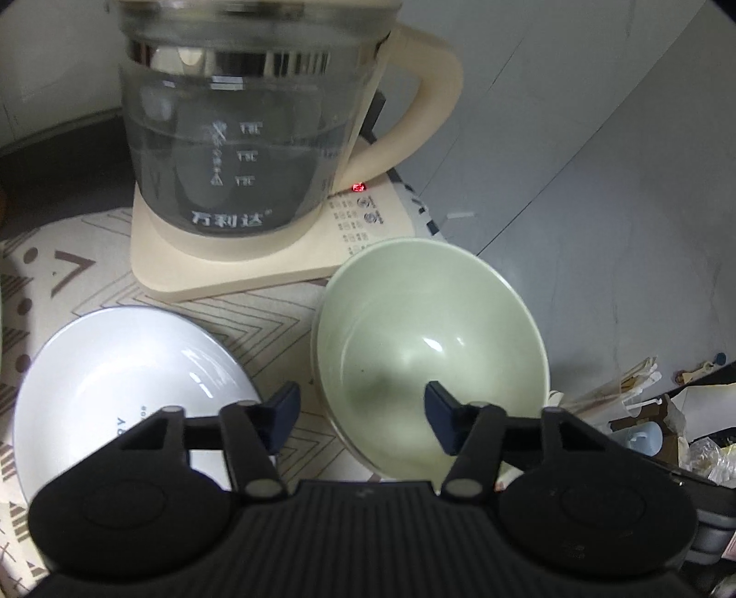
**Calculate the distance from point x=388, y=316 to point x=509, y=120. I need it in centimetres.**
45.8

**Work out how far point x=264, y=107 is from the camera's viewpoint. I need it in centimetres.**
12.5

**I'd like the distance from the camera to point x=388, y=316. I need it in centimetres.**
24.0

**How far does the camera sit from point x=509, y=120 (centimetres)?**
47.6

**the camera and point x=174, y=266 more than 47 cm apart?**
No.

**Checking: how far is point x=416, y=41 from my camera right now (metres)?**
0.149

